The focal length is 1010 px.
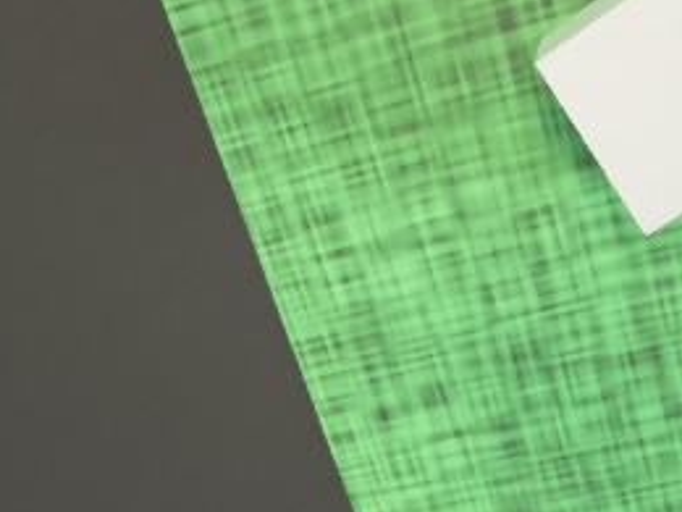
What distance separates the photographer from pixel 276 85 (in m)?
0.21

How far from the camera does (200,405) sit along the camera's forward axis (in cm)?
23.5

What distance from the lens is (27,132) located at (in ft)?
0.73

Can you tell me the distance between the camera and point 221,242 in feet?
0.73

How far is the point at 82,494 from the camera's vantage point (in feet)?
0.81
